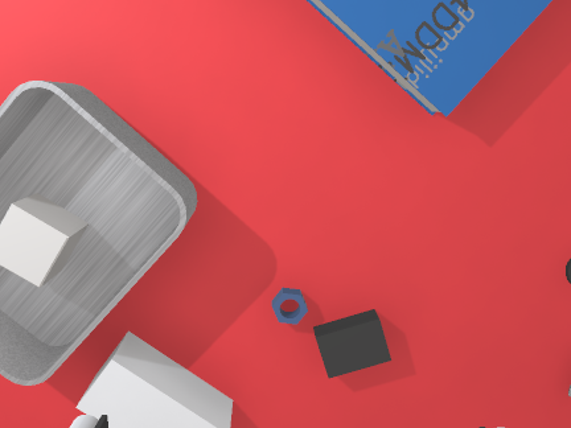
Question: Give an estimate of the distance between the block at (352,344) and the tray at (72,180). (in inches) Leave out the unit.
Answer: 7.6

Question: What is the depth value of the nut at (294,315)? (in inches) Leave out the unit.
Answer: 12.8

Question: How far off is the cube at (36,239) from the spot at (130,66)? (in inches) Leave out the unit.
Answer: 4.3

